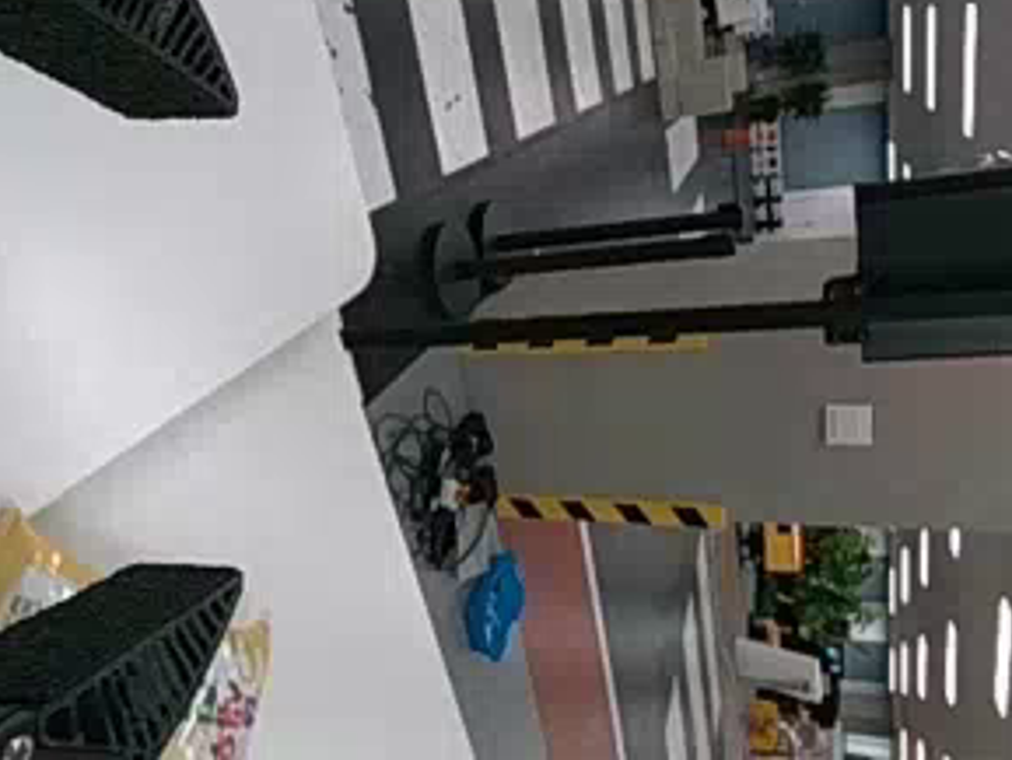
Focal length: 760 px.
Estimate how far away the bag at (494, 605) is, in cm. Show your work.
Real size ≈ 32.9 cm
Edge pixels: (477, 650), (513, 559)
Size in pixels = √((513 - 477)² + (650 - 559)²) = 98 px
Distance from the camera = focal length · real size / size in pixels = 760 · 32.9 / 98 = 255.1 cm
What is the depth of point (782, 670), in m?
8.097
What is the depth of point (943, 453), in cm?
210.0
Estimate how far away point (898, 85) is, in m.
12.245
